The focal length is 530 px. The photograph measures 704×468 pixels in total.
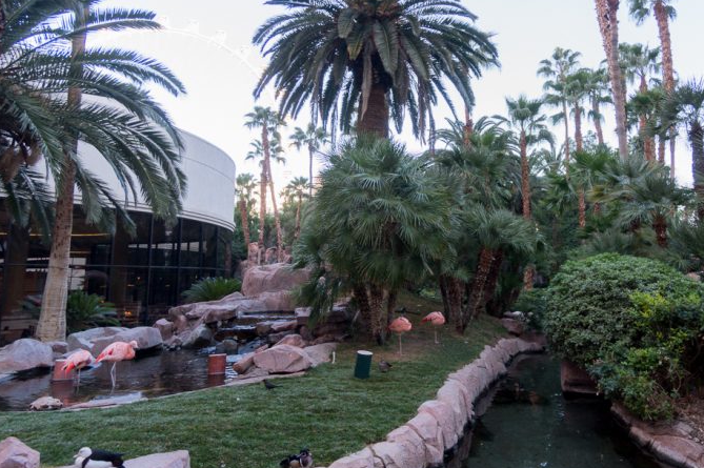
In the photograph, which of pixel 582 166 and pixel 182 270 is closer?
pixel 582 166

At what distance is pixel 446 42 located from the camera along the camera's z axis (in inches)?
682

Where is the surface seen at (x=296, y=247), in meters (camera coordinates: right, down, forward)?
(-1.35, 0.33, 13.81)

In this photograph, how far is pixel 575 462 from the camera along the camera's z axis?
7.79 meters

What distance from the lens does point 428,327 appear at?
15324mm

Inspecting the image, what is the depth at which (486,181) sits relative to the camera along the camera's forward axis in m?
18.6

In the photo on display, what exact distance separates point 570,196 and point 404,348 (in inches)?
551

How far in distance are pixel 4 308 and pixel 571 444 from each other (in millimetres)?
16604

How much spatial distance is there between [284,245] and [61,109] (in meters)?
33.2

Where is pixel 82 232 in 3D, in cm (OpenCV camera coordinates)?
(-966, -8, 2078)

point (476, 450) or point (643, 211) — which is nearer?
point (476, 450)

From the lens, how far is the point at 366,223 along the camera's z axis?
36.6ft

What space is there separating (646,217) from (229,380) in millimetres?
11713

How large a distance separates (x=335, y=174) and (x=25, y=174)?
917 cm

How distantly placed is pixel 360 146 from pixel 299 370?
5525 millimetres

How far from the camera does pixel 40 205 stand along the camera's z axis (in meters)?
16.5

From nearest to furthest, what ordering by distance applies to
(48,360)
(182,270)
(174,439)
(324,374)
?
1. (174,439)
2. (324,374)
3. (48,360)
4. (182,270)

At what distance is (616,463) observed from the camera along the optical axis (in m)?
7.64

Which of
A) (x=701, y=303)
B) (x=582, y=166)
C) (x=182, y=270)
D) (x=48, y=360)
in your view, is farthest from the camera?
(x=182, y=270)

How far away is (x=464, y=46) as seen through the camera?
17.5 meters

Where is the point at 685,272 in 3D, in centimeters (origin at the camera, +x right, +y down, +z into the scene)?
(869, 102, 1296)

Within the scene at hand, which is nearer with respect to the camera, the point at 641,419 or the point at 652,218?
the point at 641,419

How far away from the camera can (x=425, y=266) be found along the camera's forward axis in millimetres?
11946
